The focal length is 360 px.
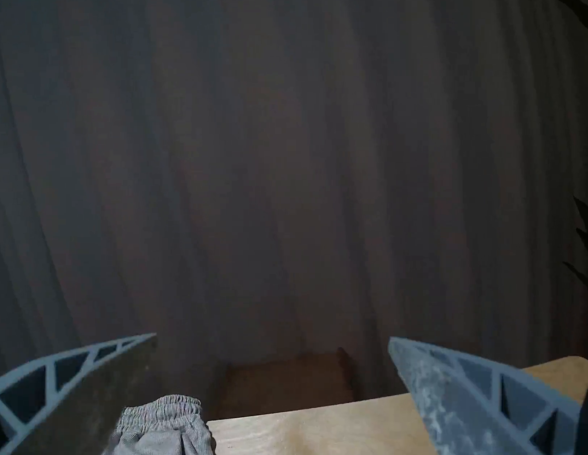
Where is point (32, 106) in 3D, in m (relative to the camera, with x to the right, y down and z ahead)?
(-0.745, -0.354, 0.901)

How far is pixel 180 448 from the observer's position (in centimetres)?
32.7

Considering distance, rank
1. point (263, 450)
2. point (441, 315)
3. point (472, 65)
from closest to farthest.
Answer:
point (263, 450) → point (472, 65) → point (441, 315)

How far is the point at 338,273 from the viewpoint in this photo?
997 mm

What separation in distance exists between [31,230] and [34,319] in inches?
11.74

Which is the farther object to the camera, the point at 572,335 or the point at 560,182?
the point at 572,335

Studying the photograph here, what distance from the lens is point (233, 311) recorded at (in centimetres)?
103.8

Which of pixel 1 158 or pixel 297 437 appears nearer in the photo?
pixel 297 437

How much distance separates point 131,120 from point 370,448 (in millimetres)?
939

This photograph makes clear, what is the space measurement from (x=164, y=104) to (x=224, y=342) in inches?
28.20

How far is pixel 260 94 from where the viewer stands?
0.900 meters

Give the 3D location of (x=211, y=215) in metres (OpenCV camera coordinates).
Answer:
(-0.230, -0.034, 0.974)

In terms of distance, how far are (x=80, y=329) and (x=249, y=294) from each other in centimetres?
56.8

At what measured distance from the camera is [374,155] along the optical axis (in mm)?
915

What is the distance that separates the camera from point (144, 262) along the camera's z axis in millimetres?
1000

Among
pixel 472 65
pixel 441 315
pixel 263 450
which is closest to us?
pixel 263 450

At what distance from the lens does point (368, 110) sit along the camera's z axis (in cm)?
89.2

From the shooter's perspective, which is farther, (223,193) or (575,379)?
(223,193)

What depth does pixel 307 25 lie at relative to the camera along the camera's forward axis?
858 mm

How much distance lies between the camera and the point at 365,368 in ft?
3.480

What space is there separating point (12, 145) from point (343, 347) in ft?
3.801

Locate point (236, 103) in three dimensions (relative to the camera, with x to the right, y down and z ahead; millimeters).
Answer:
(-148, -323, 908)

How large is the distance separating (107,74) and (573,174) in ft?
4.282
